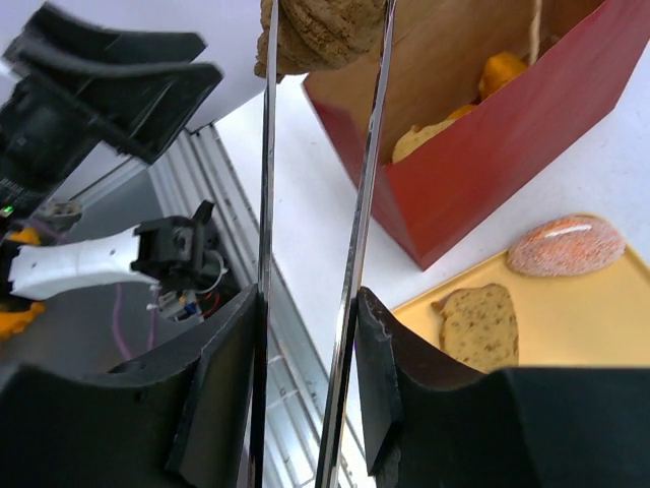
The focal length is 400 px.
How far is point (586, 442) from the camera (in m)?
0.030
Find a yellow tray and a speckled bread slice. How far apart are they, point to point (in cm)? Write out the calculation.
Yellow tray: pixel (590, 319), depth ≈ 43.3 cm
Speckled bread slice: pixel (479, 336), depth ≈ 44.1 cm
Gap in the image plane ≈ 12.1 cm
Depth gap = 44.1 − 43.3 = 0.8 cm
Total distance = √(gap in the image plane² + depth gap²) = √(12.1² + 0.8²) = 12.1 cm
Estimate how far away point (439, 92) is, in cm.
45.2
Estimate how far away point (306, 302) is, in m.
0.548
